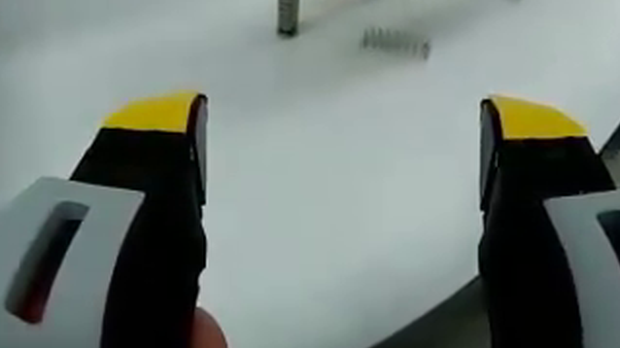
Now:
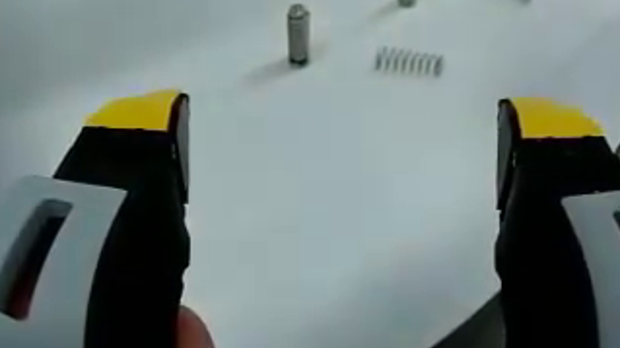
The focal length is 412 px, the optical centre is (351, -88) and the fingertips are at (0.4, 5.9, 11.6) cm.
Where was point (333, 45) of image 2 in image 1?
[322, 21]
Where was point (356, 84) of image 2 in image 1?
[343, 61]
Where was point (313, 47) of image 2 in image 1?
[303, 21]
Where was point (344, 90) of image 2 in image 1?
[331, 66]
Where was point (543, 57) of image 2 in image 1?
[532, 53]
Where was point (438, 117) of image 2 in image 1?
[422, 100]
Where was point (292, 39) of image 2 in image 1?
[282, 11]
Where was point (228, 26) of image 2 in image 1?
out of view
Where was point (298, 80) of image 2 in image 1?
[285, 51]
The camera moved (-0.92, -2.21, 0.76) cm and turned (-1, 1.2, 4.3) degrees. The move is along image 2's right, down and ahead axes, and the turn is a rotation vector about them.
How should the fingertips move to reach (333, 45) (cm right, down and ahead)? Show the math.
Same point in image 1: (322, 21)
Lens distortion: too large to triangulate
Depth ≈ 31.6 cm
Right of the camera ≈ -1.4 cm
Down from the camera ≈ 10.6 cm
From the fingertips = (right, down, depth) - fingertips = (-1.4, 10.6, 31.6) - (0.4, 5.9, 11.6) = (-1.8, 4.7, 20.0) cm
If I closed now, would that point be between the fingertips? no
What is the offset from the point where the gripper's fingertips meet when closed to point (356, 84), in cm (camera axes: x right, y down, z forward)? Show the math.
Same point in image 1: (343, 61)
Lens distortion: too large to triangulate
Depth ≈ 28.6 cm
Right of the camera ≈ 0.4 cm
Down from the camera ≈ 12.7 cm
From the fingertips = (right, down, depth) - fingertips = (0.4, 12.7, 28.6) - (0.4, 5.9, 11.6) = (0.0, 6.8, 17.0) cm
If I closed now, would that point be between the fingertips? no
